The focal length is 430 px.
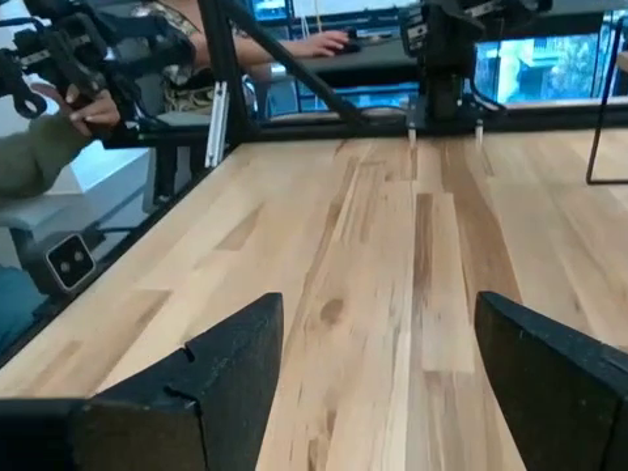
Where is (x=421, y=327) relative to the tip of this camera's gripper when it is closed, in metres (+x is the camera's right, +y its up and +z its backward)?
(0.065, -0.053, -0.215)

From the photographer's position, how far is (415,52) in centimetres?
51.4

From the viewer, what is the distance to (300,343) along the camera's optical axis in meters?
0.328

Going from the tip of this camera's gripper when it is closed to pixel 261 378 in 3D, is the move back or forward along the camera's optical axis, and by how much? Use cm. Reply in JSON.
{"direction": "back", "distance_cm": 2.1}

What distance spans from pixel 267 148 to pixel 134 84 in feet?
0.981

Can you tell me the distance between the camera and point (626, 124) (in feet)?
2.052

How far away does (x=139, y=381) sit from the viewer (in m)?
0.065

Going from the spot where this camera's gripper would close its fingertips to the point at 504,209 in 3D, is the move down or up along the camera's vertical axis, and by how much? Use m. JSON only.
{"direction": "up", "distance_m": 0.047}

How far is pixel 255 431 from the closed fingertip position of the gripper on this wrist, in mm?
43

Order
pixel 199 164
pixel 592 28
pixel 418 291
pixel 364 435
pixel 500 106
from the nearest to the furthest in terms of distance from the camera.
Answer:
1. pixel 364 435
2. pixel 418 291
3. pixel 500 106
4. pixel 199 164
5. pixel 592 28

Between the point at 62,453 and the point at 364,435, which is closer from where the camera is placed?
the point at 62,453

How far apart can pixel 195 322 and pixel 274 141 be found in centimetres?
47.3

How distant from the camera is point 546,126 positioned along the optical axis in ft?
2.158

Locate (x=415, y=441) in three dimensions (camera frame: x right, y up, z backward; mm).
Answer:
(60, -121, -244)

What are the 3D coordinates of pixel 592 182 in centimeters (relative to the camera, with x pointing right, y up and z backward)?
(33.6, 6.4, -48.7)

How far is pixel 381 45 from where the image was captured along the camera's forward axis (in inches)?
46.14

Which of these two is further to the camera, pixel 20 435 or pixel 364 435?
pixel 364 435

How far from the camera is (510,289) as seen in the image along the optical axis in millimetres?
345

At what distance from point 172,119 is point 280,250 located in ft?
1.847

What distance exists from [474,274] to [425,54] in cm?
29.4

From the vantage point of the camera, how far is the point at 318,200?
1.771 feet

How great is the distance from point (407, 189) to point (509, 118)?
0.970ft

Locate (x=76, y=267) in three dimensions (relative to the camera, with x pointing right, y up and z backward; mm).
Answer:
(-227, -31, -421)

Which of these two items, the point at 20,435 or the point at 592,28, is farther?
the point at 592,28

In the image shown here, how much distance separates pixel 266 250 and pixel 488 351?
36.8cm

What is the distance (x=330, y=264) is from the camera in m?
0.414

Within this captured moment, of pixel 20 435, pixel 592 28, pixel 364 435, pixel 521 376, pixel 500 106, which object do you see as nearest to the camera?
pixel 20 435
